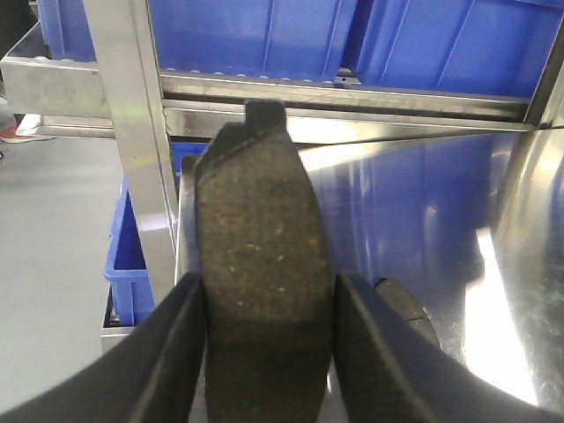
Along the viewing direction, how far away is the surface at [257, 189]? Round it. Answer: About 11 cm
Give me the range from the camera to the surface at [41, 77]. Round it. Answer: About 55 cm
What's the z-distance of the surface at [125, 33] from the camera? Round it. Answer: About 49 cm
What's the camera depth reading for the surface at [397, 211]? Round it. Answer: About 50 cm
Of the surface at [471, 215] and the surface at [351, 315], which sits deeper in the scene? Answer: The surface at [471, 215]
